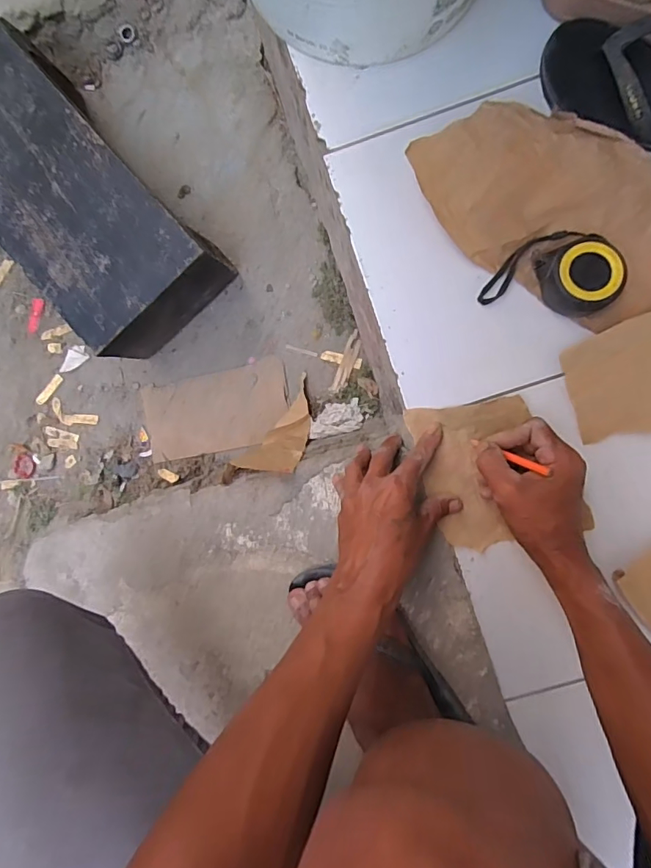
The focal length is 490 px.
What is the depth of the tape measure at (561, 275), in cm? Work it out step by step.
Endpoints: (495, 272), (623, 291)
True span ≈ 12.8 cm
Span in pixels = √((623 - 495)² + (291 - 272)²) = 129 px
Distance = focal length × true span / span in pixels = 490 × 12.8 / 129 = 48.6 cm
